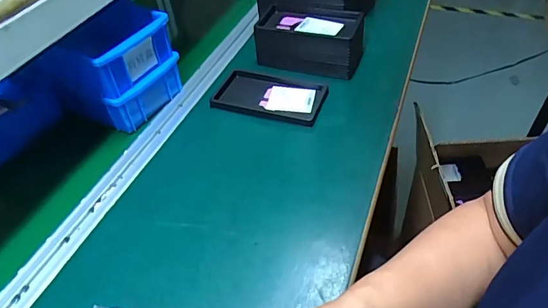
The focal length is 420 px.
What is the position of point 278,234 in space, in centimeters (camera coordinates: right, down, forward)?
(0.5, 9.1, 46.7)

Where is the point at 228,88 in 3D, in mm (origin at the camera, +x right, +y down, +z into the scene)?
(-69, -99, 654)

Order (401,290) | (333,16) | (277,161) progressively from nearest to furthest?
(401,290), (277,161), (333,16)

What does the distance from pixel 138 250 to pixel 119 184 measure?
0.405 feet

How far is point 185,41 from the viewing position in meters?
1.21

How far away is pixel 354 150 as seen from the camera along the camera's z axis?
576mm

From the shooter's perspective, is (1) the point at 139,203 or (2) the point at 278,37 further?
(2) the point at 278,37

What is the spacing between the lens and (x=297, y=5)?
2.294 ft

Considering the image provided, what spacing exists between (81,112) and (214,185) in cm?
24.4

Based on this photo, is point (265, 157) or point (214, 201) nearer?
point (214, 201)

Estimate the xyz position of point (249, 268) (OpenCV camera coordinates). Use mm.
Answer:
(-26, 122, 440)

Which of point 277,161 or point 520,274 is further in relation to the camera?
point 277,161

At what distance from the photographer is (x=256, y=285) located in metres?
0.42

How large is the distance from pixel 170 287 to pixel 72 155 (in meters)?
0.32

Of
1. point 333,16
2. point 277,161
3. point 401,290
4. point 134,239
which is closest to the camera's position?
point 401,290

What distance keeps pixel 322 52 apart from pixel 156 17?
245 millimetres

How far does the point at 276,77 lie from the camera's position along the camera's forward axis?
675 millimetres

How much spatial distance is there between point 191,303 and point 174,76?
1.199 feet

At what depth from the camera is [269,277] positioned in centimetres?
42.9

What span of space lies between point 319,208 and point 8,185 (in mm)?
435

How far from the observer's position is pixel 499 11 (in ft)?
7.34

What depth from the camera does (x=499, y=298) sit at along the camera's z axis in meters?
0.28

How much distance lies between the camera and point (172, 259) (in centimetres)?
45.1
